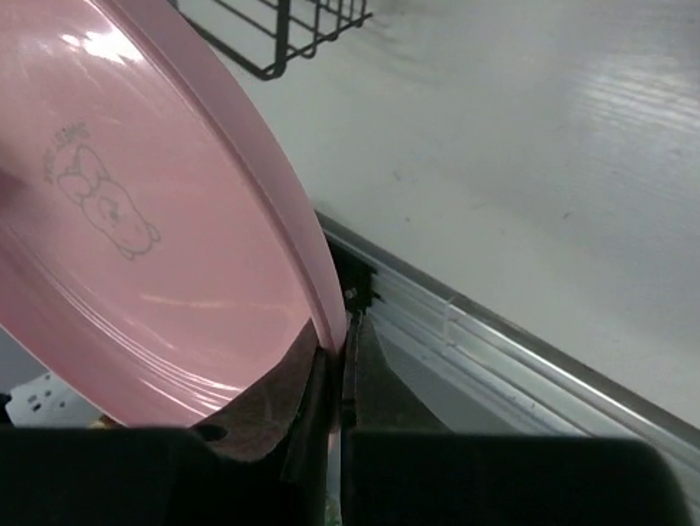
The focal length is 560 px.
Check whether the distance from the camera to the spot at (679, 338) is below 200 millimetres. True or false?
false
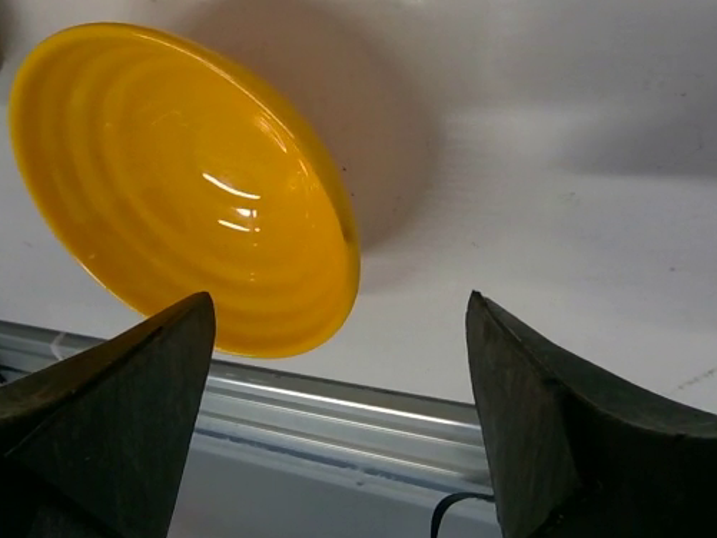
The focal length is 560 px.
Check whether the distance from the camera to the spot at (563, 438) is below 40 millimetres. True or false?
false
